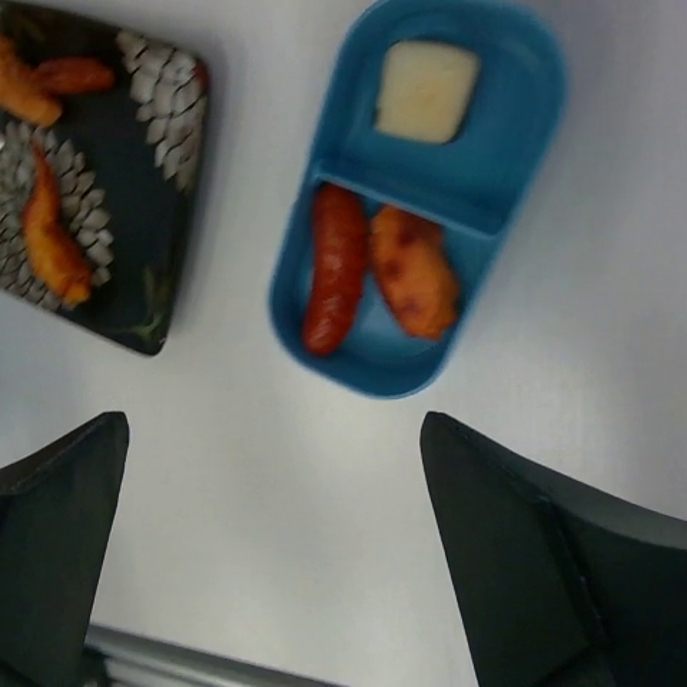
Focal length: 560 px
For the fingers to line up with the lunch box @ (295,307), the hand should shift 1.2 cm right.
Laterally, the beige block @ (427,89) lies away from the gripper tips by 7.0 cm right.
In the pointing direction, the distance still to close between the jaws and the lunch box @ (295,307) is 14.2 cm.
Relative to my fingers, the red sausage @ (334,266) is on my right.
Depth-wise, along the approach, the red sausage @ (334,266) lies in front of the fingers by 14.3 cm.
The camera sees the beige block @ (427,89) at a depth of 25.6 cm.
